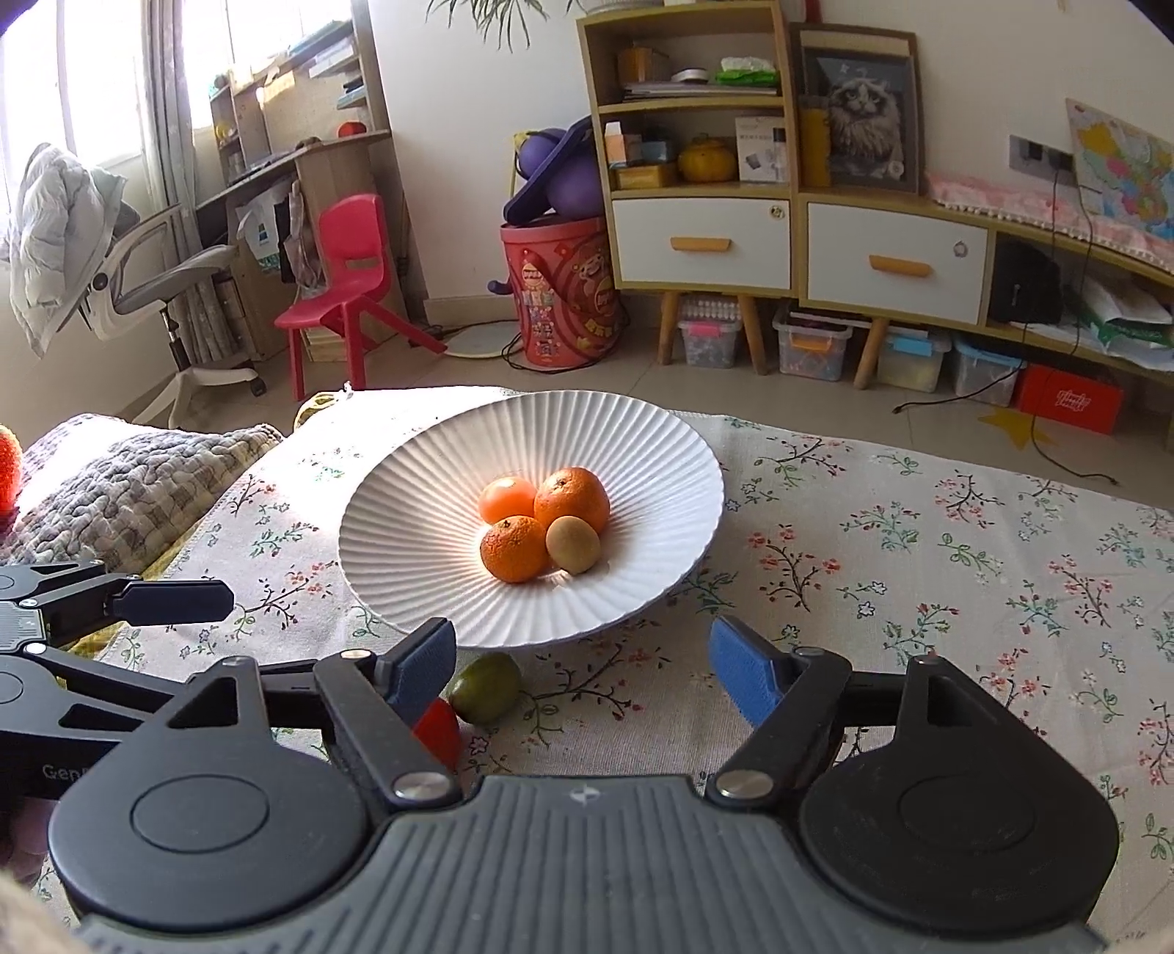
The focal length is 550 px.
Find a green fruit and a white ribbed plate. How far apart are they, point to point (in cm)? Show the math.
Green fruit: pixel (486, 687), depth ≈ 21.7 cm
White ribbed plate: pixel (409, 538), depth ≈ 29.7 cm
Difference in the image plane ≈ 8.1 cm
Depth difference = 29.7 − 21.7 = 8.0 cm
Straight-line distance = √(difference in the image plane² + depth difference²) = √(8.1² + 8.0²) = 11.4 cm
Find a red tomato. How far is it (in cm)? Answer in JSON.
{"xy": [438, 730], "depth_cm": 20.0}
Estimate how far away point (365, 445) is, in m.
0.415
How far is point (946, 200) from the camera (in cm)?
75.6
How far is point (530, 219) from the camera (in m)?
1.144
